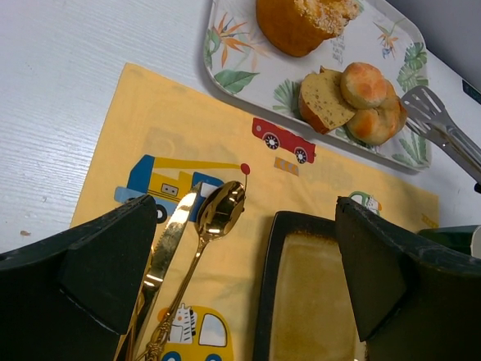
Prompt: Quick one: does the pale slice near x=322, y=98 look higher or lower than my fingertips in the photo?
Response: Higher

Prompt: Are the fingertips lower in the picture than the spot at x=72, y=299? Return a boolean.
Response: False

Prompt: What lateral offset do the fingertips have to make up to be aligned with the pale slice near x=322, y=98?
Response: 8.9 cm right

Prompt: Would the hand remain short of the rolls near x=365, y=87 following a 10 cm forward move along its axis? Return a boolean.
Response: True

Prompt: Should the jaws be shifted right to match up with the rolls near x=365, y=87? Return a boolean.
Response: True

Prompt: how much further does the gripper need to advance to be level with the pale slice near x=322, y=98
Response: 24.8 cm

